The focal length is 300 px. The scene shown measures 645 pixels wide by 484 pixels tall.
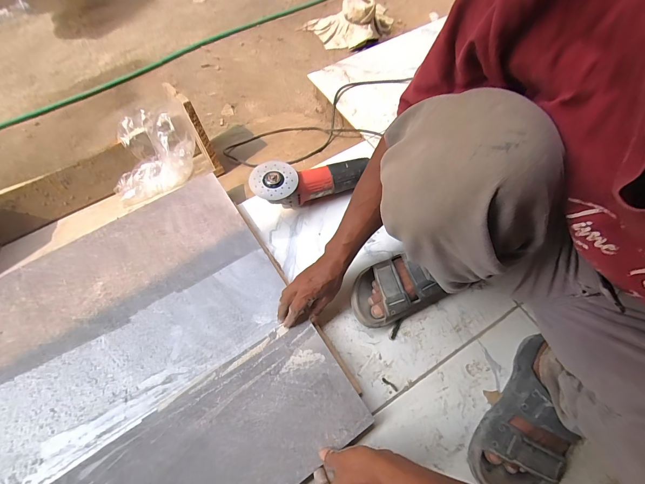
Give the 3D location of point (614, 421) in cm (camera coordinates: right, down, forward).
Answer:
(27.7, 17.0, 28.6)

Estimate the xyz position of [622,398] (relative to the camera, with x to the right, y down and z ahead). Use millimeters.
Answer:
(269, 140, 270)

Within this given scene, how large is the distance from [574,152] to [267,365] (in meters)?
0.48

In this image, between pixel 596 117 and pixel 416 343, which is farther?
pixel 416 343

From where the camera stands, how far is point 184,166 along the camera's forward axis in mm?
781

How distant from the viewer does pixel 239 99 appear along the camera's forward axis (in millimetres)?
1211

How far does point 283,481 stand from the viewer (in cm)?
43.6

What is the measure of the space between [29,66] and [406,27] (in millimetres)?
1706

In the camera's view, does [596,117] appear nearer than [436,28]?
Yes

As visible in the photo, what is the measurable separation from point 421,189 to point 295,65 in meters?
1.30

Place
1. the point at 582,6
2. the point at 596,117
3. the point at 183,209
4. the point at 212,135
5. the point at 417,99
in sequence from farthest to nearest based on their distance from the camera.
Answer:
the point at 212,135, the point at 183,209, the point at 417,99, the point at 596,117, the point at 582,6

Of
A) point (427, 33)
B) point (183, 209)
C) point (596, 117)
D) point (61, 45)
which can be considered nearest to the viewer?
point (596, 117)

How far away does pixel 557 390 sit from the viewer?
41.9cm

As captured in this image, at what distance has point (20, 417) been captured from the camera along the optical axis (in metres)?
0.49

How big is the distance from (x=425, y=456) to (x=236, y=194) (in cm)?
65.9

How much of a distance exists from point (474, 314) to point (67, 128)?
4.810 feet

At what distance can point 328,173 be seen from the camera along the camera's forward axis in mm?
650

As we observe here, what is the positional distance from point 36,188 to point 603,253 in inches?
42.08

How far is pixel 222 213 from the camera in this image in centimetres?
64.1

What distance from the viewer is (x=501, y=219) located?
211mm

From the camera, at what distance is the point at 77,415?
486 mm

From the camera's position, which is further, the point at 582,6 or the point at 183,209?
the point at 183,209

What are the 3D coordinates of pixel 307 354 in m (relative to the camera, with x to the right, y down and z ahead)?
(-0.025, 0.190, 0.510)
